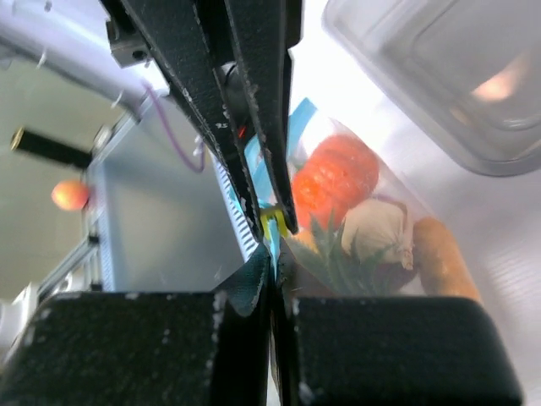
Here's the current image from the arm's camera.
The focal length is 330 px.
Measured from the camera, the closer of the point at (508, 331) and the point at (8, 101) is the point at (508, 331).
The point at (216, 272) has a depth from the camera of 20.6 inches.
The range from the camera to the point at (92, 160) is 37.0 inches.
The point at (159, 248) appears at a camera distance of 25.2 inches.
